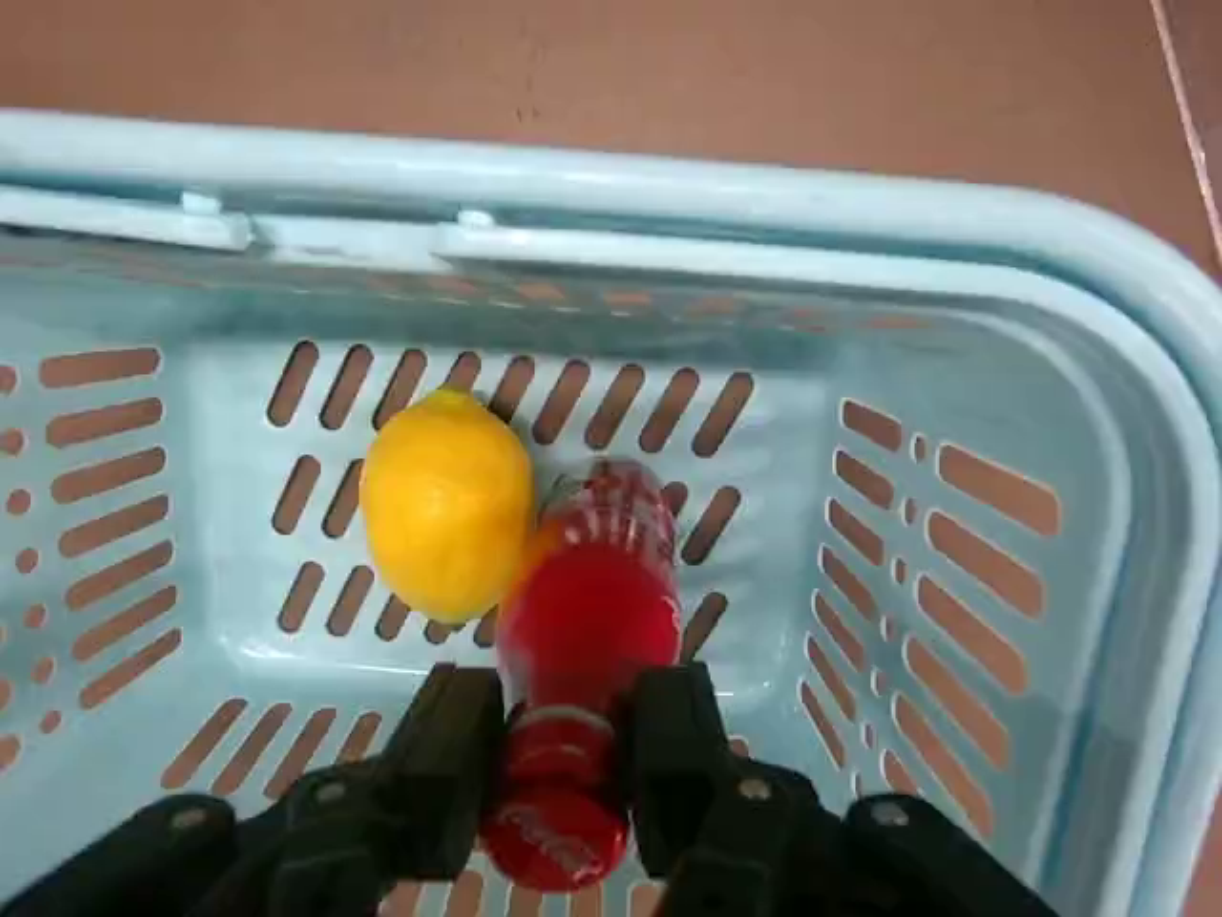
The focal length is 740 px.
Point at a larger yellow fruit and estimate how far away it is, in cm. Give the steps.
Location: (447, 497)
Opposite edges: (380, 574), (516, 438)
Size in the image = √((516 − 380)² + (574 − 438)²) = 192 px
True size ≈ 6.9 cm
Distance from the camera = focal length × true size / size in the image = 740 × 6.9 / 192 = 26.6 cm
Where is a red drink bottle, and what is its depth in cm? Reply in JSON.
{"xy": [562, 772], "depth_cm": 11.6}
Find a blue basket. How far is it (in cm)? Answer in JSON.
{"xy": [923, 405], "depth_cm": 20.9}
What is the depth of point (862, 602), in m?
0.254
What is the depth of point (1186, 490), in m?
0.124
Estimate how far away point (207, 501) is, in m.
0.307
